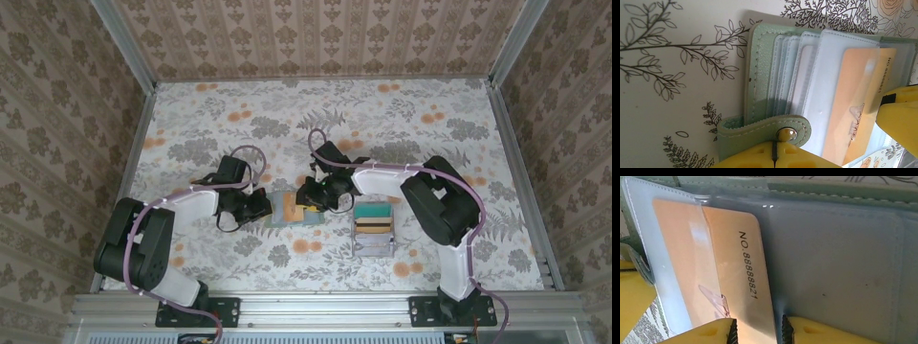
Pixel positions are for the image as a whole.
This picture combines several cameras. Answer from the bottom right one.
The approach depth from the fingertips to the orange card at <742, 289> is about 0.3 in.
